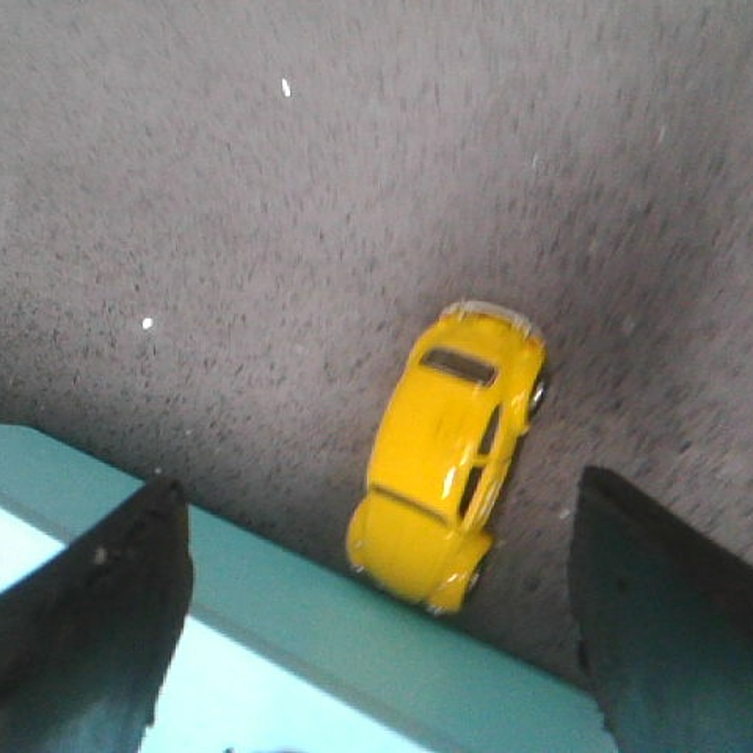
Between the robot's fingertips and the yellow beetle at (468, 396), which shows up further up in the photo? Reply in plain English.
In the photo, the yellow beetle at (468, 396) appears further up.
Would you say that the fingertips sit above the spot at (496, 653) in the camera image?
Yes.
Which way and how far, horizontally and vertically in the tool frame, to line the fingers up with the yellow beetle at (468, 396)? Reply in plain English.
The sideways and vertical offset from the gripper's axis to the yellow beetle at (468, 396) is 1.3 in right and 1.2 in down.
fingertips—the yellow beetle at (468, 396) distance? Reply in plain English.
The gap between the jaw tips and the yellow beetle at (468, 396) is about 5.3 in.
